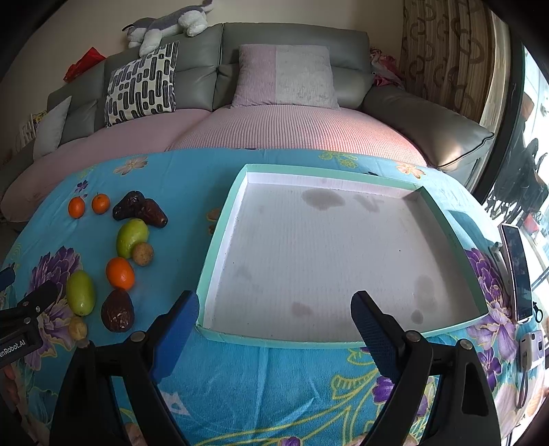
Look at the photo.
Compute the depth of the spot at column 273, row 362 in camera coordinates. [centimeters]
14.2 cm.
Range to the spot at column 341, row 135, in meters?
0.467 m.
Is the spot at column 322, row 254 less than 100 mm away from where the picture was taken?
No.
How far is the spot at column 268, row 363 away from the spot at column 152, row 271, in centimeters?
14.8 cm.
